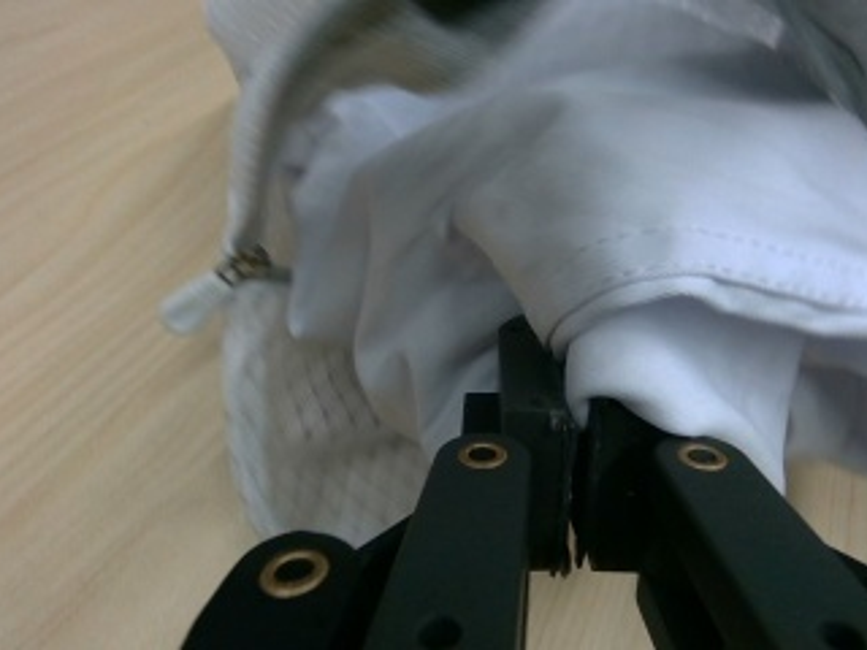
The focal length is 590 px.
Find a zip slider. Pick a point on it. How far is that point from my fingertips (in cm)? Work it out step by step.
Where the fingertips would meet: pixel (557, 358), depth ≈ 11.2 cm
Zip slider: pixel (191, 304), depth ≈ 18.7 cm
Forward = object depth − fingertip depth = 18.7 − 11.2 = 7.5 cm
Right of the fingertips ≈ -11.0 cm
Down from the fingertips ≈ -1.3 cm
Straight-line distance = √(forward² + right² + down²) = √(7.5² + (-11.0)² + (-1.3)²) = 13.4 cm
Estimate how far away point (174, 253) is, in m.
0.21
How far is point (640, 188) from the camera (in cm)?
9.0
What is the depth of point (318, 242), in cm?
16.3
